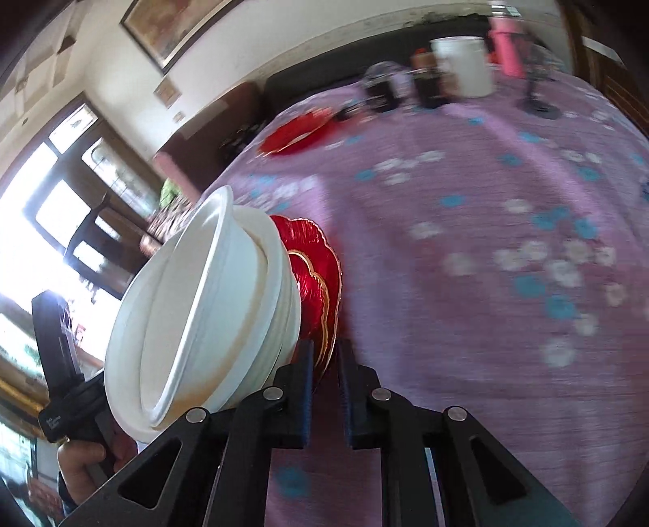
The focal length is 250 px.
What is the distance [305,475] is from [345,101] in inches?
24.53

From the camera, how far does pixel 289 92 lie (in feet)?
4.263

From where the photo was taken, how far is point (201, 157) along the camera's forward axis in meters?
1.210

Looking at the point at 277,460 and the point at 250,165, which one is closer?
the point at 277,460

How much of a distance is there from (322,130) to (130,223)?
1.007 metres

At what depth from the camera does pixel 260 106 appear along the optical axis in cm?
147.6

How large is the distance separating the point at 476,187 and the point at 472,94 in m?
0.251

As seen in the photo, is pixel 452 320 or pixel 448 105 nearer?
pixel 452 320

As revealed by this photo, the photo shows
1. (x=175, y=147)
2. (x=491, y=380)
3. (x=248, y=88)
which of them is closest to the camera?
(x=491, y=380)

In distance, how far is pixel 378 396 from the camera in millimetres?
73

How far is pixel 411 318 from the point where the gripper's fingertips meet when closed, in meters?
0.062

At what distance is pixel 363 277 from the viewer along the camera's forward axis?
18.5cm

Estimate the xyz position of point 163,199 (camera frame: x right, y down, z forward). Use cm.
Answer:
(-183.7, -94.2, 239.4)

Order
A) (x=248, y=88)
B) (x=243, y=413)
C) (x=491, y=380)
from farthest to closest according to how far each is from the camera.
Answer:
(x=248, y=88)
(x=491, y=380)
(x=243, y=413)

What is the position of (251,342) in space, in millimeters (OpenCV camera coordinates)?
(-26, 23, 89)

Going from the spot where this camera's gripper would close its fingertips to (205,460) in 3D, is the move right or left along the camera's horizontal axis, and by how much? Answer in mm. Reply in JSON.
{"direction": "left", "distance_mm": 34}

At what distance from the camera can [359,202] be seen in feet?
0.758

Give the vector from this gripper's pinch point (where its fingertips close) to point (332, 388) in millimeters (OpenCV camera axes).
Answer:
(7, 33, 20)

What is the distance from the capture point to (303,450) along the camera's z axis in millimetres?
131

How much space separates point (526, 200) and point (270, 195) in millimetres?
309

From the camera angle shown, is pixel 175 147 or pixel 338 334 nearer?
pixel 338 334

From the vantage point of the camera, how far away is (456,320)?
0.136 meters

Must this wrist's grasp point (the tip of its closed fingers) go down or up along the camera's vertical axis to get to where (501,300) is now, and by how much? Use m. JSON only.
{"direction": "up", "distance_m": 0.024}

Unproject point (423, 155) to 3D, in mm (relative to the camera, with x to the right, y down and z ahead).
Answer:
(113, -138, 234)

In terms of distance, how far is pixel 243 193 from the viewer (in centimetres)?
38.4

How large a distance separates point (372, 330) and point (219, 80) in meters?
2.345

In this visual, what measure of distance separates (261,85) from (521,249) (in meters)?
2.104
